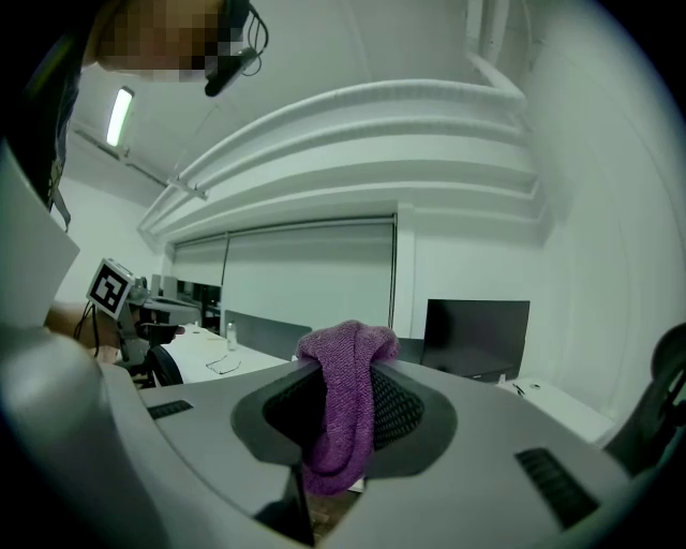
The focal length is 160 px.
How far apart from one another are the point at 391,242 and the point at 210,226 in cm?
187.1

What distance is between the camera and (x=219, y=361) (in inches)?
28.71

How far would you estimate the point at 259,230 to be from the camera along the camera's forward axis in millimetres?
1413

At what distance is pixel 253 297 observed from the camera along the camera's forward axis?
137.5 centimetres

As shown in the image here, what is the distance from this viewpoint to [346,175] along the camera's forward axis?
1002 mm

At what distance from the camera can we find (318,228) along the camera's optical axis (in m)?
1.264

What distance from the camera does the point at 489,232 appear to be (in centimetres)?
75.1

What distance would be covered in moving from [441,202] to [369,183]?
18.91 inches

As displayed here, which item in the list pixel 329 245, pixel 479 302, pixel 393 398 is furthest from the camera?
pixel 329 245

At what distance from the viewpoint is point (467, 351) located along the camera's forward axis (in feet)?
1.819

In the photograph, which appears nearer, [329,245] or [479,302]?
[479,302]

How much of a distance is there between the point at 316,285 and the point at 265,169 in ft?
3.488

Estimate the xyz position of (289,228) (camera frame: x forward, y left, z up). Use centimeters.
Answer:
(132.3, 48.8, 38.7)

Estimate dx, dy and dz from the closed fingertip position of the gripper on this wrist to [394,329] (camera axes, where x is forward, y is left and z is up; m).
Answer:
(0.719, -0.270, -0.251)

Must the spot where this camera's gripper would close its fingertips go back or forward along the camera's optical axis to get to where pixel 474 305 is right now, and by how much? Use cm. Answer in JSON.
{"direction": "forward", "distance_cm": 45.5}

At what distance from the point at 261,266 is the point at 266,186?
70.6 centimetres

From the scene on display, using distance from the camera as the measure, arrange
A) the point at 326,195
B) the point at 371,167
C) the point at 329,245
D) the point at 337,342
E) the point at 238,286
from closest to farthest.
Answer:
the point at 337,342, the point at 371,167, the point at 326,195, the point at 329,245, the point at 238,286

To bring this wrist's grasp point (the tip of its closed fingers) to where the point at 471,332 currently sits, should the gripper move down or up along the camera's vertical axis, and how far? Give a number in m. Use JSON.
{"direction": "down", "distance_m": 0.197}

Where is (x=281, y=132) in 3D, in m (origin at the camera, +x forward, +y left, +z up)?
(1.068, 0.559, 1.216)

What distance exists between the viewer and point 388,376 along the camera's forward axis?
0.073 metres

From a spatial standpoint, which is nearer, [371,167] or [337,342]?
[337,342]

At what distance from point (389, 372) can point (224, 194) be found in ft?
6.139

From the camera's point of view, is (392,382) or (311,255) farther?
(311,255)

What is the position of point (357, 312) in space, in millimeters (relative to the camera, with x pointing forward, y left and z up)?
(1106, -78, -273)

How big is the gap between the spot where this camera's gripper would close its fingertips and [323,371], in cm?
2.0

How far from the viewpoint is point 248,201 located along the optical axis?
129.1cm

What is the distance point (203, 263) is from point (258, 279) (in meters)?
1.124
